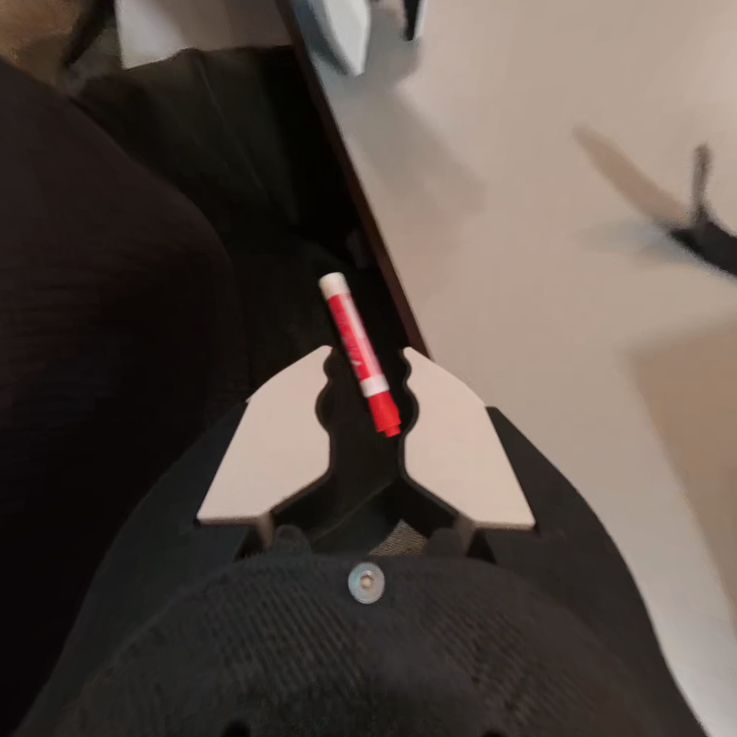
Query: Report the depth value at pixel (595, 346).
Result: 0.162 meters
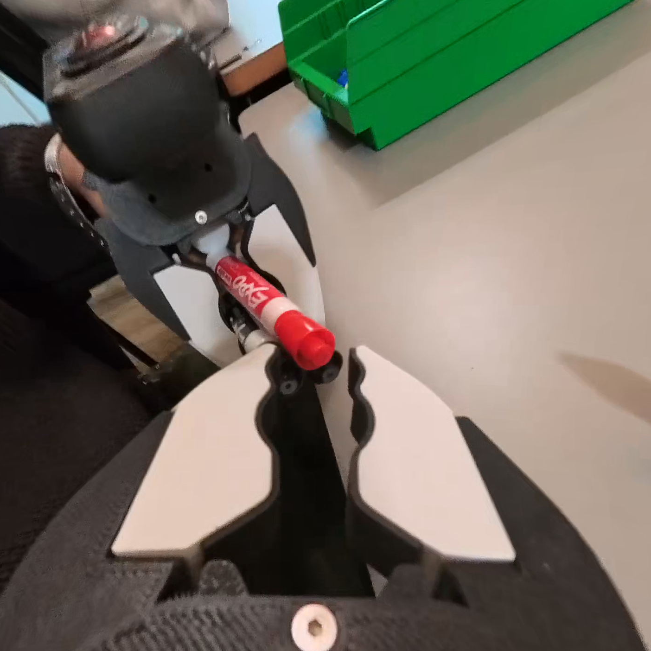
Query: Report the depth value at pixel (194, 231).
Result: 0.192 meters
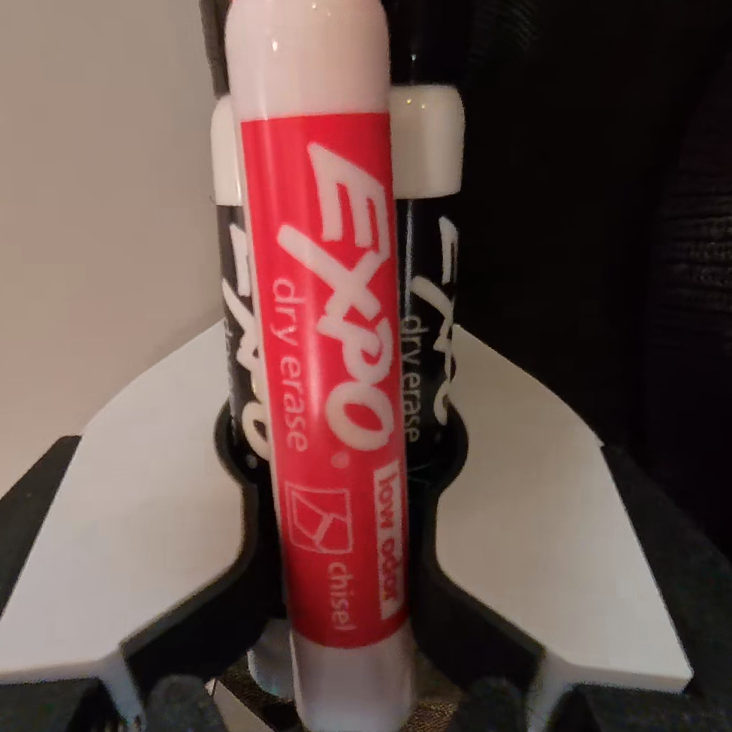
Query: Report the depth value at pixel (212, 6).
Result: 0.071 meters
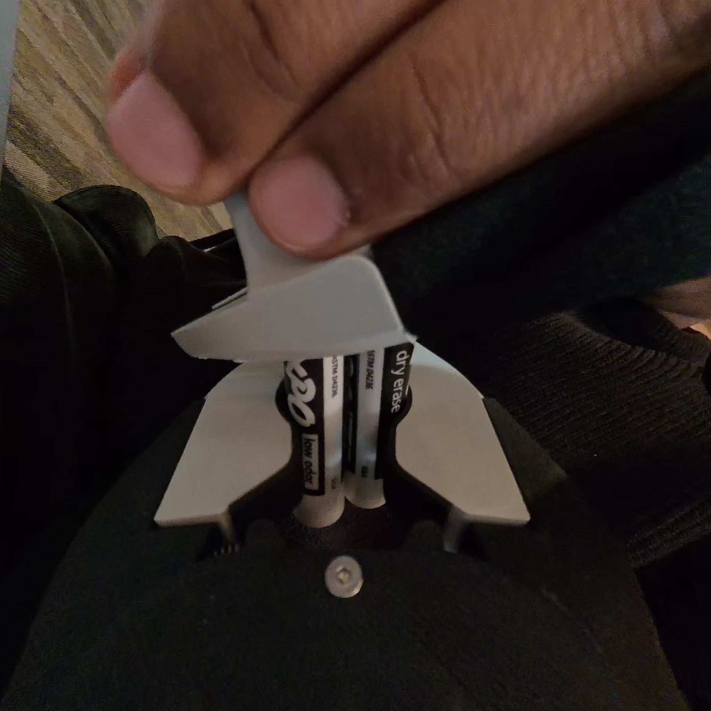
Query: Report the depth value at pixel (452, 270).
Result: 0.044 meters
